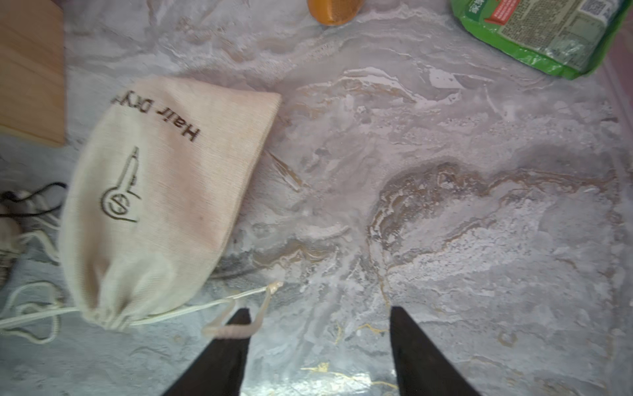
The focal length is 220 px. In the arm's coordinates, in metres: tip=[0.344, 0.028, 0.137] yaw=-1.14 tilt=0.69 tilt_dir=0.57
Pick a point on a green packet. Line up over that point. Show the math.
Green packet: pixel (557, 35)
Spot straight below the gripper: (332, 279)
Error right in the image ≈ 0.216 m
Error up in the image ≈ 0.211 m
Image right, in the arm's axes = (cos(yaw), sin(yaw)) = (cos(-1.14), sin(-1.14)) = (0.418, -0.909)
Image up, in the arm's axes = (-sin(yaw), cos(yaw)) = (0.909, 0.418)
Move = error right × image right + error up × image up = 0.216 × (0.418, -0.909) + 0.211 × (0.909, 0.418) = (0.282, -0.108) m
Goal = tip + move = (0.344, 0.028) + (0.282, -0.108) = (0.626, -0.080) m
Length of the move = √(0.282² + (-0.108)²) = 0.302 m
Lined up before the move (within 0.02 m)? 0.302 ≥ 0.02, so no
